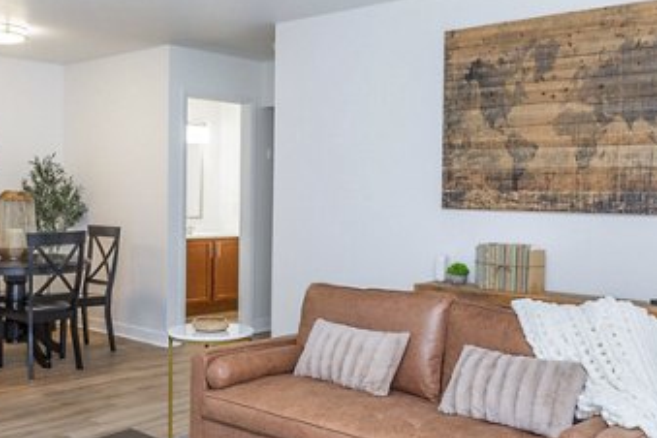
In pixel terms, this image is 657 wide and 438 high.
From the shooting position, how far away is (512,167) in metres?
4.30

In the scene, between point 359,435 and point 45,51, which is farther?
point 45,51

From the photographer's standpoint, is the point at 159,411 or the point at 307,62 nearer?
the point at 159,411

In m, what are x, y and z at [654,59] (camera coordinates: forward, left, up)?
(3.82, -1.59, 0.78)

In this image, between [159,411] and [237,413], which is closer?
[237,413]

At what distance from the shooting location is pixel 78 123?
23.5 feet

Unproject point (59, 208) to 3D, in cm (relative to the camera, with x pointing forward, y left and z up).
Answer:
(680, 240, 9)

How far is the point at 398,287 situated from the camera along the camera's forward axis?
190 inches

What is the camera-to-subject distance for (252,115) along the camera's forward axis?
689 cm

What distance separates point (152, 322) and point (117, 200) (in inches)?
45.2

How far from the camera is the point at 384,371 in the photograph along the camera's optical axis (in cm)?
317

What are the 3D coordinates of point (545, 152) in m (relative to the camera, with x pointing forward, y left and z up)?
(4.18, -1.16, 0.36)

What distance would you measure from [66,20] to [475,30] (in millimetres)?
2859

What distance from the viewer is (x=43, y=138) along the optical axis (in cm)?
714

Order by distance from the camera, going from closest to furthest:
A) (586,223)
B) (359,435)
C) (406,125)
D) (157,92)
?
1. (359,435)
2. (586,223)
3. (406,125)
4. (157,92)

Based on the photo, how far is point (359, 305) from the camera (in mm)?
3490

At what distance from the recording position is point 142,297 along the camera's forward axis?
21.7ft

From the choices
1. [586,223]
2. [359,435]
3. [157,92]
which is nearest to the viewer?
[359,435]

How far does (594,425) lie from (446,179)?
2380mm

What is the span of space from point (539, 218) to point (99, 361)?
3.42 m

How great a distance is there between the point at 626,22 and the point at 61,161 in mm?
5282

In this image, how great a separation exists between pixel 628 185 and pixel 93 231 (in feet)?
13.6

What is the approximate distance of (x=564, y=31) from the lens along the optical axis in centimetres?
411
